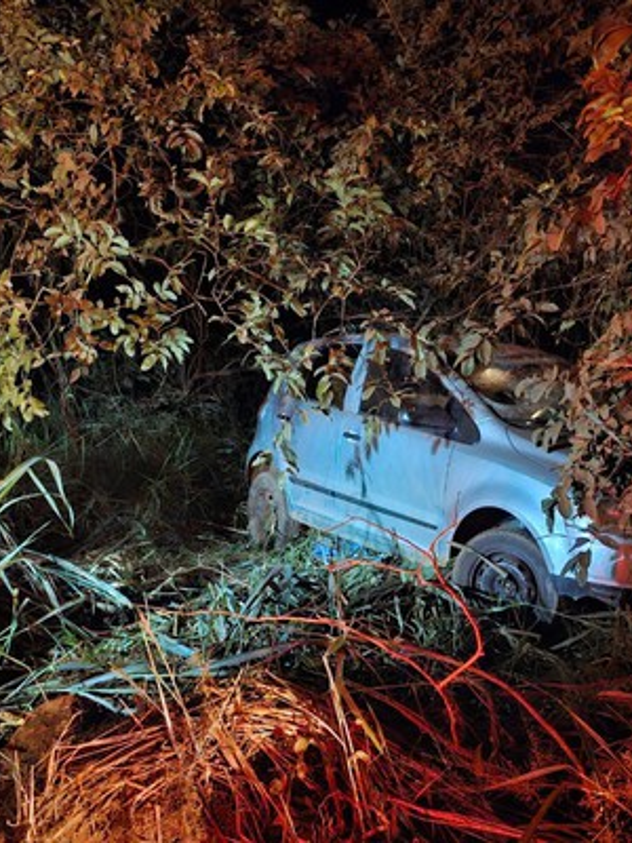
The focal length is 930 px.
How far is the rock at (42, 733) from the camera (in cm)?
302.0
